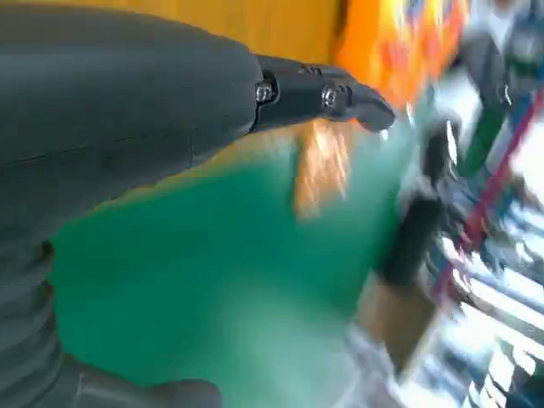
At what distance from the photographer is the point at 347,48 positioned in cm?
33.5

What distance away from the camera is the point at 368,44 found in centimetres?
31.4

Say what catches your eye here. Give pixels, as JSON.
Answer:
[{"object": "sheet", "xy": [277, 26]}]

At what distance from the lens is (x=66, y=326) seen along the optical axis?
0.268m

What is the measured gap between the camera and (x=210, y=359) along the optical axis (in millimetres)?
444

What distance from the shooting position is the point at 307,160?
0.402 meters

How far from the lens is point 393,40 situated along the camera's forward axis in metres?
0.329
